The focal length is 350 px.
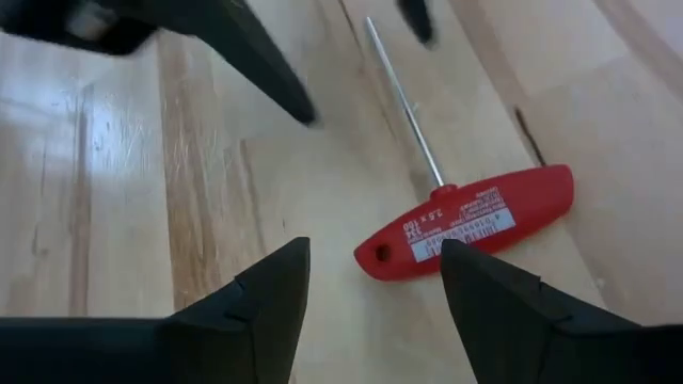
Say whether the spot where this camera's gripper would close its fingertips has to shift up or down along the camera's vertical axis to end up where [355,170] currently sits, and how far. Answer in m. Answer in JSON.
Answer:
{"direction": "up", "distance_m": 0.030}

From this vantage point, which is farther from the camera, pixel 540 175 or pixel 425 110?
pixel 425 110

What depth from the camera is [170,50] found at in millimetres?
233

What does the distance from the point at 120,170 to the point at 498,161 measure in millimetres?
224

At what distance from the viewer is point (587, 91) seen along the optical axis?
0.123 metres

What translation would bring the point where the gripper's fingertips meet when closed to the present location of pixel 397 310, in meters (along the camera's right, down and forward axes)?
(0.010, 0.025, 0.021)

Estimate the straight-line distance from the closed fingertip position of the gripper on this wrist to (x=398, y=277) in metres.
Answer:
0.020

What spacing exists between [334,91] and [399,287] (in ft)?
0.318

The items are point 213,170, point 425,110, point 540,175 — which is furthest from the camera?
point 213,170

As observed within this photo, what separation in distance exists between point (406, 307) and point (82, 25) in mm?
163

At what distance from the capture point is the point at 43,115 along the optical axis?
28.4 cm

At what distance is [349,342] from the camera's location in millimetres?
135

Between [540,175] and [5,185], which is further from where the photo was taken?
[5,185]

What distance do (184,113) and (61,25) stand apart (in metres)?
0.088

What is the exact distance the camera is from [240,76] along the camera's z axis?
198 mm

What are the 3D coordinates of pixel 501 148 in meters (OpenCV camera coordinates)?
(0.059, -0.018, 0.130)

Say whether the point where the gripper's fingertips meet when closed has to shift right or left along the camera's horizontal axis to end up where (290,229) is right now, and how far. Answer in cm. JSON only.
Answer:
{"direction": "left", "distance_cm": 3.5}

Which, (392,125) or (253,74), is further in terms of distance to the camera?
(392,125)

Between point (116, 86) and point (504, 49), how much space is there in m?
0.256

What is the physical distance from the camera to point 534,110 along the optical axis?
0.422 feet

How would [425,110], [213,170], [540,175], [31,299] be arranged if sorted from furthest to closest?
[31,299] → [213,170] → [425,110] → [540,175]

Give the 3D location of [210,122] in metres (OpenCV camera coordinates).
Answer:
(-0.077, -0.042, 0.199)

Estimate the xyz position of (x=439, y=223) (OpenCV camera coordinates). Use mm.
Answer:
(32, 10, 119)

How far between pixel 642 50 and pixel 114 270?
0.885 feet

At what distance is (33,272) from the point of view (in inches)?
9.21

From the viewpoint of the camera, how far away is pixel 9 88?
32.4 cm

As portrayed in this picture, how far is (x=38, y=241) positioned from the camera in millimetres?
241
